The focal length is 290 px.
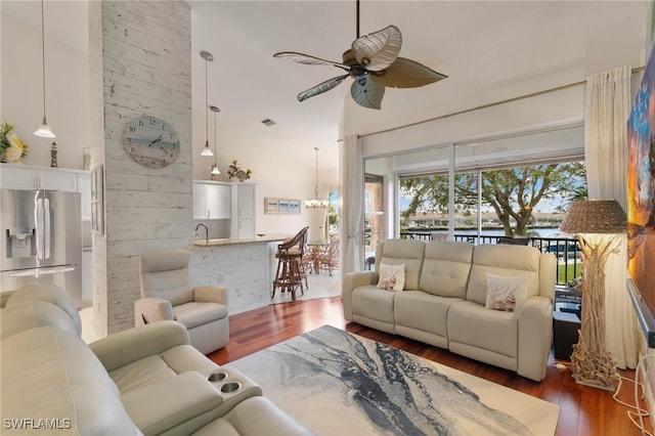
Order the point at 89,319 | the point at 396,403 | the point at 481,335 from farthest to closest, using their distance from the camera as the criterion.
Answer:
the point at 89,319 > the point at 481,335 > the point at 396,403

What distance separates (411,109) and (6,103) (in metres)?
5.99

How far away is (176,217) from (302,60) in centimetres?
241

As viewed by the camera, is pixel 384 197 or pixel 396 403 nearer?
pixel 396 403

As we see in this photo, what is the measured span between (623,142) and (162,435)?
3.88 metres

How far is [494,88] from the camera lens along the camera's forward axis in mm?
3467

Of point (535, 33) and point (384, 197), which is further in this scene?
point (384, 197)

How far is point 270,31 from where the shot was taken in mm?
3551

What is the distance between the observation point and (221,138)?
6.93 meters

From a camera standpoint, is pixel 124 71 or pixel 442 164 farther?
pixel 442 164

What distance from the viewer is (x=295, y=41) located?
12.0ft

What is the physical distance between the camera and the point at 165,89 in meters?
3.35

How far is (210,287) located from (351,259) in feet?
8.13

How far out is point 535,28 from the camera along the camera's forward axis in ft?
10.2

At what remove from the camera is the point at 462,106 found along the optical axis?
147 inches

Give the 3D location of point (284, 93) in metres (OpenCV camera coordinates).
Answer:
(-0.77, -2.20, 5.06)

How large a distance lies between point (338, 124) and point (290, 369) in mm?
4799

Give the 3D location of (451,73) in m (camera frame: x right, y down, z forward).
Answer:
(1.64, -1.92, 3.79)

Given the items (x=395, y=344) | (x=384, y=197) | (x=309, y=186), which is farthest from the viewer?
(x=309, y=186)

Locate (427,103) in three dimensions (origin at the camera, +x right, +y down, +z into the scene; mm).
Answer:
(1416, -1619, 4062)

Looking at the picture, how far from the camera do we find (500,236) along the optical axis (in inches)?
160

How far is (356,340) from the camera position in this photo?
3.08 metres

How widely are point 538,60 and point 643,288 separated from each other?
9.00ft
